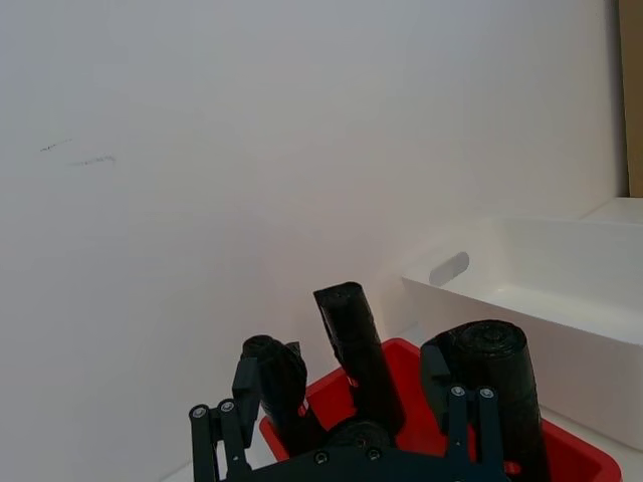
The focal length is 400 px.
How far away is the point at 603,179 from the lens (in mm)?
779

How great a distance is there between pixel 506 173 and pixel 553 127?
13.9 cm

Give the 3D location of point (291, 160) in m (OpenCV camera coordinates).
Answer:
(-0.037, -0.089, 0.470)

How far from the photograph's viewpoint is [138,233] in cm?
40.2

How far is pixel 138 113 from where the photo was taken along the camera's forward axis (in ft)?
1.275

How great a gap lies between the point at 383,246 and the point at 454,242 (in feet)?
0.339

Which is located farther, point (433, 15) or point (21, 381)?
point (433, 15)

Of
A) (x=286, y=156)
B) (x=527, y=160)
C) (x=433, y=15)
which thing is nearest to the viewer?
(x=286, y=156)

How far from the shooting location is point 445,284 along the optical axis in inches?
21.78

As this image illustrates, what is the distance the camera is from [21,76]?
0.343 metres

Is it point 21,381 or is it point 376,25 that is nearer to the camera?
point 21,381

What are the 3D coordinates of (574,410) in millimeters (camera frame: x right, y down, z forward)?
(231, 161, 361)

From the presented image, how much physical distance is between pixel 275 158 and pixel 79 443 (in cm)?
36.3

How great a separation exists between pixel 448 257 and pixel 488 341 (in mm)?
318

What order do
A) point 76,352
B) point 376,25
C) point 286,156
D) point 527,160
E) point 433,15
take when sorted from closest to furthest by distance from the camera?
1. point 76,352
2. point 286,156
3. point 376,25
4. point 433,15
5. point 527,160

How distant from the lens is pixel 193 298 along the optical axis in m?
0.435

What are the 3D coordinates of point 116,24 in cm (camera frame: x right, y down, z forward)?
(-19.6, -19.9, 37.1)

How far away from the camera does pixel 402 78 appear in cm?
52.7

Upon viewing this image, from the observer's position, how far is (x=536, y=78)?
0.647 meters

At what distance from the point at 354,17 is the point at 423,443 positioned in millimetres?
486

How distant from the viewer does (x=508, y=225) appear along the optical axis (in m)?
0.554

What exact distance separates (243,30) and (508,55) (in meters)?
0.423

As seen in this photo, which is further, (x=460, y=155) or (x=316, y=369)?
(x=460, y=155)
